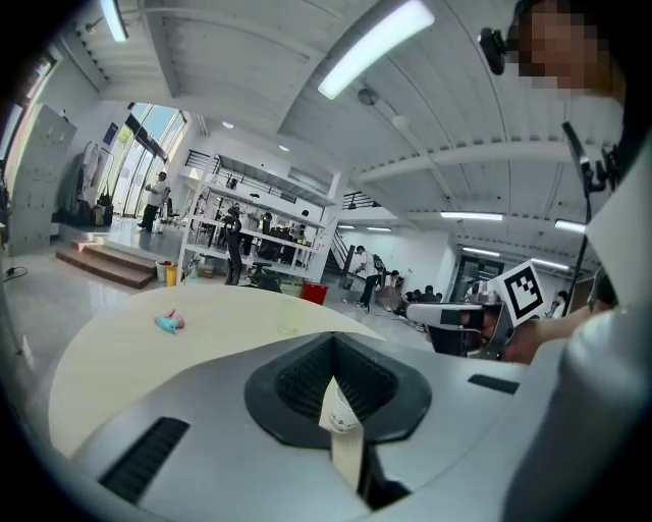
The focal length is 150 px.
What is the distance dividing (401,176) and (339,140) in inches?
54.73

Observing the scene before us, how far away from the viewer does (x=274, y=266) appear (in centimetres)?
214.8

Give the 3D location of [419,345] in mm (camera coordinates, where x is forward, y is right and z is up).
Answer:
(2218, 1554, -1486)

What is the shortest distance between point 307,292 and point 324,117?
2.577m

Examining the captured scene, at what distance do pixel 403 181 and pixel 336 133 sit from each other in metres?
1.670

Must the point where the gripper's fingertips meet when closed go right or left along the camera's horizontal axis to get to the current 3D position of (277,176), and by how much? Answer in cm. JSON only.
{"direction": "left", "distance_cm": 70.5}

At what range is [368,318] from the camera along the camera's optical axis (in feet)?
9.862

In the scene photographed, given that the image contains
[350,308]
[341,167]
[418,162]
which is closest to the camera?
[418,162]

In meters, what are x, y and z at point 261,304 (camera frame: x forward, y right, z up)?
(0.641, -0.302, -0.204)

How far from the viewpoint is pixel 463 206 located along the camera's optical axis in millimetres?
2630

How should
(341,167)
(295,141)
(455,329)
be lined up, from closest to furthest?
(455,329) → (295,141) → (341,167)

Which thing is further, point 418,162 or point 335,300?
point 335,300

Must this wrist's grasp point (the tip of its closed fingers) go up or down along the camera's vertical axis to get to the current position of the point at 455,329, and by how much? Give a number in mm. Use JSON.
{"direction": "down", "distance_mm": 36}

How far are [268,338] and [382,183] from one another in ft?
11.920

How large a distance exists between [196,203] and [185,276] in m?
0.983

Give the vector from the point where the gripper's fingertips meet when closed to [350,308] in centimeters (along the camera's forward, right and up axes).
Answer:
(325.8, 49.5, -107.1)

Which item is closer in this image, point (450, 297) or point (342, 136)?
point (342, 136)

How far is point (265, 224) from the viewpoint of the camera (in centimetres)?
274.3

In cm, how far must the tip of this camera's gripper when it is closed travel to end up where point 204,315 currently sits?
51.9

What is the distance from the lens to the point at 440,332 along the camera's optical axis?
0.579ft

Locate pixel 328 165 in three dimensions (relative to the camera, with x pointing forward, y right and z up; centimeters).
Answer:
(265.8, -0.4, 177.3)

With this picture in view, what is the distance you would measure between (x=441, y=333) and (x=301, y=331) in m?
0.464

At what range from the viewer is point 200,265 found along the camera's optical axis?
70.65 inches

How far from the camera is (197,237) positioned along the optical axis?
6.159 feet

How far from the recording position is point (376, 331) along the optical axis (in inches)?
96.28

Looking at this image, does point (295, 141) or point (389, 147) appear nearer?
point (389, 147)

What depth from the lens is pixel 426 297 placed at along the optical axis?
2953mm
